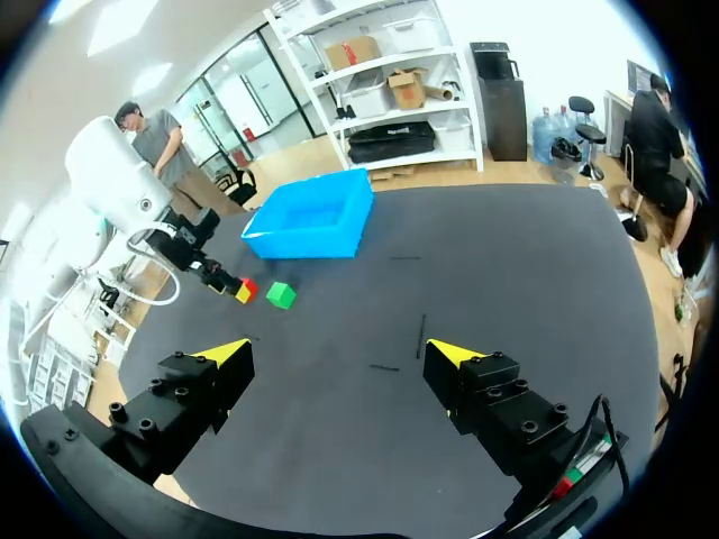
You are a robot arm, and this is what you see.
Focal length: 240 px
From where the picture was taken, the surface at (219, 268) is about 333 mm away.
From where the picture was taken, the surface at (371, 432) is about 206 mm away.
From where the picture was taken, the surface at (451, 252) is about 322 mm away.
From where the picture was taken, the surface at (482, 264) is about 286 mm away.
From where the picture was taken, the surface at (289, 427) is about 237 mm away.
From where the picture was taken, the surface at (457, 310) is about 262 mm away.
